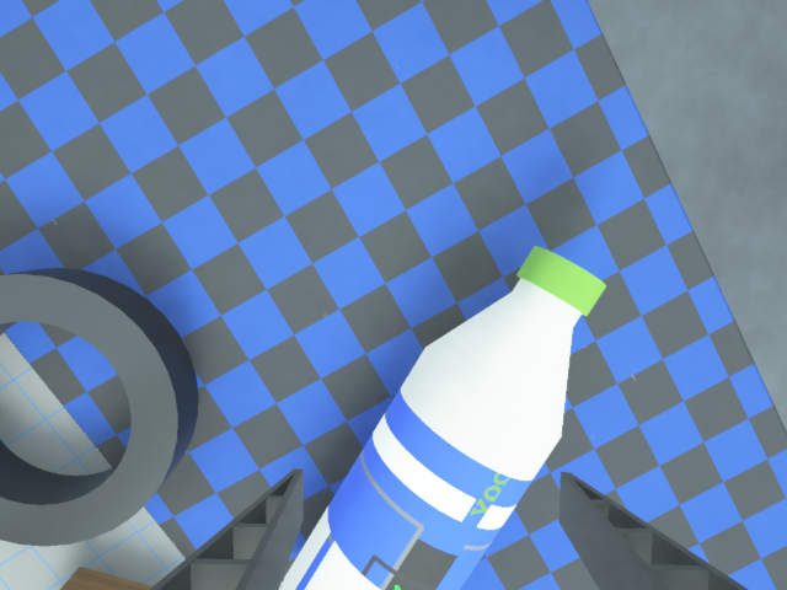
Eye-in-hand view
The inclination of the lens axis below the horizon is 81 degrees.
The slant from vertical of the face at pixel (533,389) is 64 degrees.
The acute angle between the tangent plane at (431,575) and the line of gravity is 77 degrees.
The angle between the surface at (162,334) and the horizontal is 90 degrees.
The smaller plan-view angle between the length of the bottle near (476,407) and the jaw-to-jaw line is 60 degrees.
